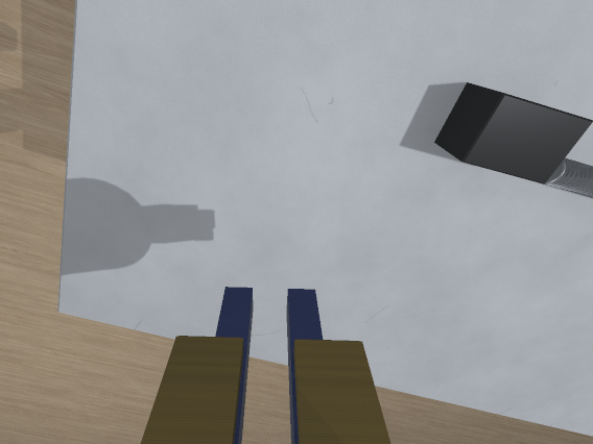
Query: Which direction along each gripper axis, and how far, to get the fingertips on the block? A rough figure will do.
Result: right by 0.11m / up by 0.06m / forward by 0.04m
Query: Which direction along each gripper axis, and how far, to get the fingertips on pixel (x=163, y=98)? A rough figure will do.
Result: left by 0.06m / up by 0.07m / forward by 0.07m
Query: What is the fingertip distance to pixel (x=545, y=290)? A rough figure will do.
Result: roughly 0.22m
